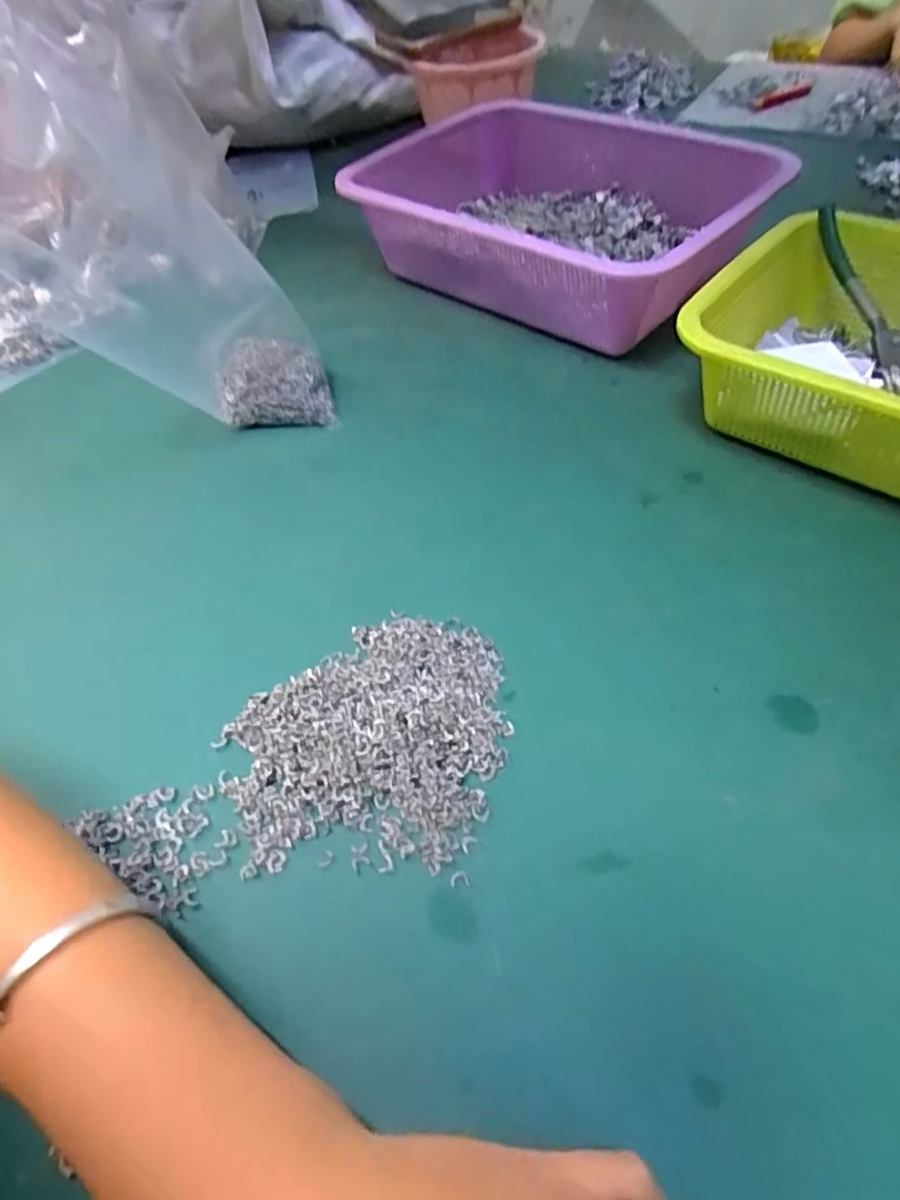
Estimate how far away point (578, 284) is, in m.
0.473
